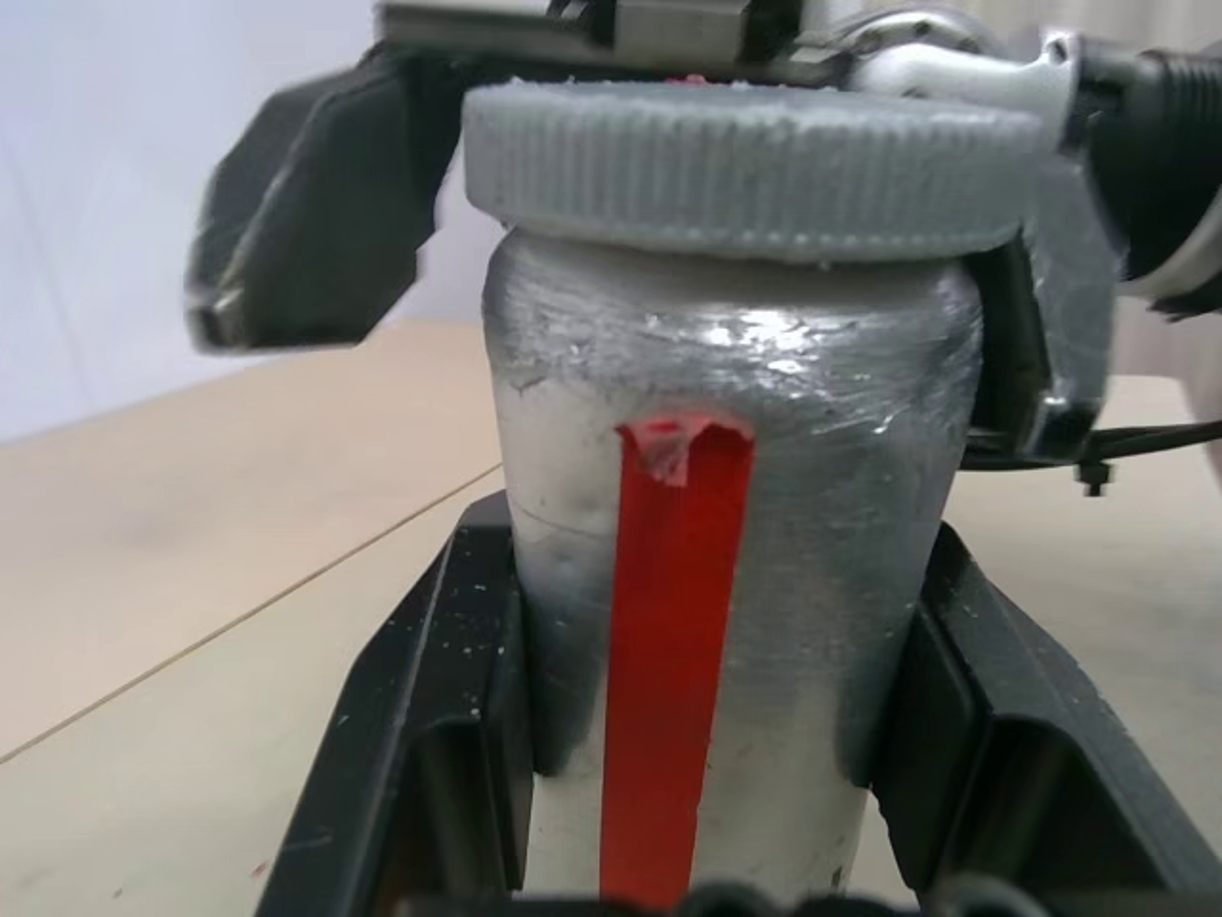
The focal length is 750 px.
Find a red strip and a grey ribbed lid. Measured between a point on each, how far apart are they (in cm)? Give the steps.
Red strip: at (674, 631), depth ≈ 6.1 cm
Grey ribbed lid: at (739, 165), depth ≈ 5.1 cm
Offset across the image ≈ 3.4 cm
Depth offset = 6.1 − 5.1 = 1.0 cm
Distance = √(offset across the image² + depth offset²) = √(3.4² + 1.0²) = 3.5 cm
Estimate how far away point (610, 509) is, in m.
0.061
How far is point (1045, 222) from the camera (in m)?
0.066
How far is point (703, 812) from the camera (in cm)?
7.2
